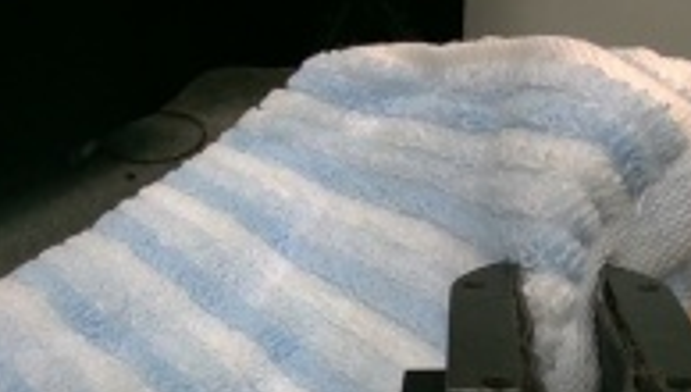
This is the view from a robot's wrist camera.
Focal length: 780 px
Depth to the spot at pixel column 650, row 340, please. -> Approximately 7.8 centimeters.
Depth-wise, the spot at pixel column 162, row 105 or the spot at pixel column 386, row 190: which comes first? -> It looks like the spot at pixel column 386, row 190 is nearer.
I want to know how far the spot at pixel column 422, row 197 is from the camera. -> Roughly 13.3 centimeters from the viewpoint.
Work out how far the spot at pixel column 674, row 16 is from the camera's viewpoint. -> I'd estimate 128.7 centimeters.
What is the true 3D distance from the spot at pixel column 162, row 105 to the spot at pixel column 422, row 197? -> Roughly 148.2 centimeters in a straight line.
